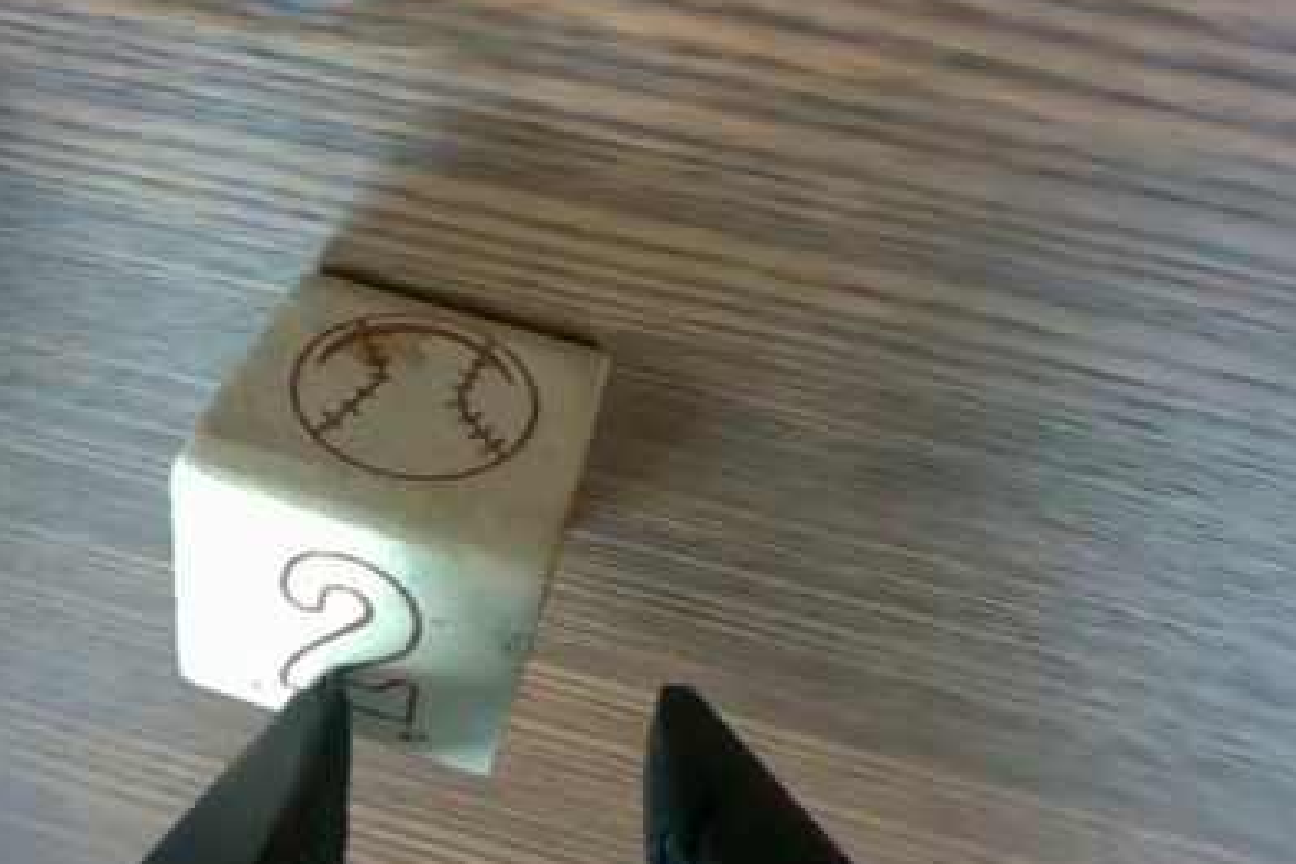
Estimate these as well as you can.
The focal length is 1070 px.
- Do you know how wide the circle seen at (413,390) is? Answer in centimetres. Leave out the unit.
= 2.2
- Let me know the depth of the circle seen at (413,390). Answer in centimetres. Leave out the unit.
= 9.4
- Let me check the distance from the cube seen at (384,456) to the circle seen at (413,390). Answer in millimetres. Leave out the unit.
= 8
